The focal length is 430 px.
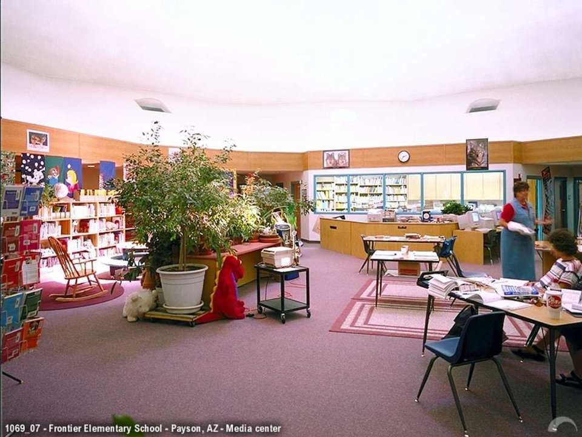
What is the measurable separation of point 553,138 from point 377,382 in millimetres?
11186

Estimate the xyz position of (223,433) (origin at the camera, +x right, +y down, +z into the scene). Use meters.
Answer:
(-0.47, 1.49, 3.01)

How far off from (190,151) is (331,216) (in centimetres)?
832

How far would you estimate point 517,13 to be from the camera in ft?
26.9

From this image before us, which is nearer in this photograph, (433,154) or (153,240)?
(153,240)

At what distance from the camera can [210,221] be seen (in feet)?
18.5

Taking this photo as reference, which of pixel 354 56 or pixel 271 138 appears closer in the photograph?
pixel 354 56

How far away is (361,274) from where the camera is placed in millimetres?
8703

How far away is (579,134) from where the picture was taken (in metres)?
11.8

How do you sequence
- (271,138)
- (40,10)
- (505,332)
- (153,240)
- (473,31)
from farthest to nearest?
(271,138) > (473,31) > (40,10) > (153,240) > (505,332)

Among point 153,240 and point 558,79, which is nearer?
point 153,240

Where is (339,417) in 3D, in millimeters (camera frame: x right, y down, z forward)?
(350, 1445, 3139)

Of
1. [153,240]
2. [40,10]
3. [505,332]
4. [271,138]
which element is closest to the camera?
[505,332]

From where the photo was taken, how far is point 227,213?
580 cm

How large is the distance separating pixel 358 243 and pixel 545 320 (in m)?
8.02

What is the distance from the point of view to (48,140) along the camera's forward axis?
9.17 metres

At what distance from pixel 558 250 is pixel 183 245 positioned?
13.9 ft

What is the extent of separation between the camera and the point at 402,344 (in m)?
4.65

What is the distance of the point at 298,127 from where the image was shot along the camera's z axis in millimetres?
14656

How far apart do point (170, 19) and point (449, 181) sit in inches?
354

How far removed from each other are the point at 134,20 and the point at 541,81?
1090cm

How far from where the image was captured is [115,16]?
316 inches

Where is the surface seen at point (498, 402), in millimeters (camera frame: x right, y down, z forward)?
(1597, 1415, 3336)
